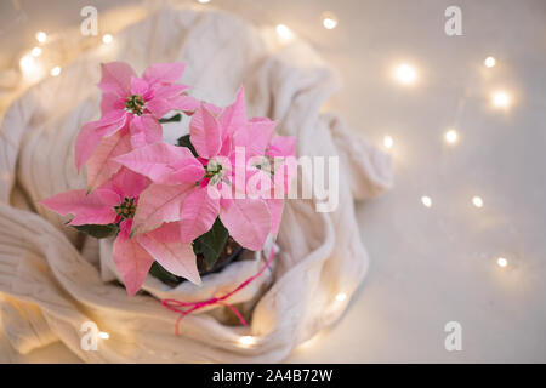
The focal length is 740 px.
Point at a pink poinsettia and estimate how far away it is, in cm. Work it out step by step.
Position in the image: (210, 177)
Edges: (135, 215), (293, 142)
Apparent size = sqrt((293 - 135)^2 + (215 - 142)^2) = 174 px
Real size ≈ 18.6 cm
Depth = focal length * real size / apparent size = 740 * 18.6 / 174 = 79.1 cm
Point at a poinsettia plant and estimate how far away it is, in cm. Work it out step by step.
Position in the image: (175, 176)
Edges: (75, 154), (282, 200)
Apparent size = sqrt((282 - 75)^2 + (200 - 154)^2) = 212 px
Real size ≈ 23.4 cm
Depth = focal length * real size / apparent size = 740 * 23.4 / 212 = 81.7 cm
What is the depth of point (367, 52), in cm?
148.0
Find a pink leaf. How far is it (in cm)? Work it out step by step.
Position in the image: (155, 160)
Edges: (118, 161), (194, 158)
Apparent size = sqrt((194 - 118)^2 + (161 - 158)^2) = 76 px
Real size ≈ 8.1 cm
Depth = focal length * real size / apparent size = 740 * 8.1 / 76 = 78.9 cm
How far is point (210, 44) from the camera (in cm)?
130.4
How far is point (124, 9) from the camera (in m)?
1.380
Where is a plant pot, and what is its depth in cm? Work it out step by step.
Position in the image: (203, 268)
Edges: (152, 275), (243, 250)
Apparent size = sqrt((243 - 152)^2 + (275 - 250)^2) = 94 px
Real size ≈ 13.2 cm
Depth = focal length * real size / apparent size = 740 * 13.2 / 94 = 103.9 cm
